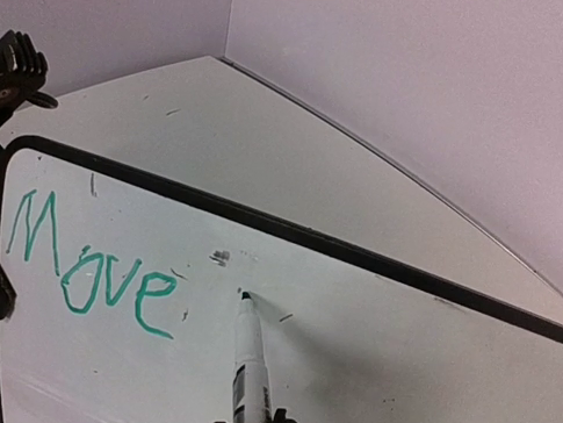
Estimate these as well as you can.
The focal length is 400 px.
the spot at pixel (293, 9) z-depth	64.0 cm
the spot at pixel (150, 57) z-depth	68.6 cm
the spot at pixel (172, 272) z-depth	13.9 cm
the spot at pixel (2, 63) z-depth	12.9 cm
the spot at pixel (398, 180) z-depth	53.6 cm
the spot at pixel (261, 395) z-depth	9.2 cm
